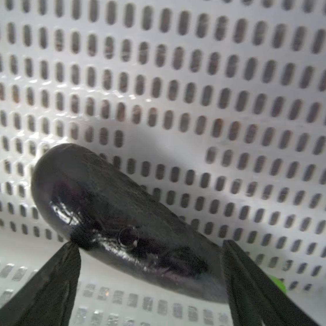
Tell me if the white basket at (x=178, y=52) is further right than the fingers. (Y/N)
Y

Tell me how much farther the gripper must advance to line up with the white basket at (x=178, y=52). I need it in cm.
5.5 cm

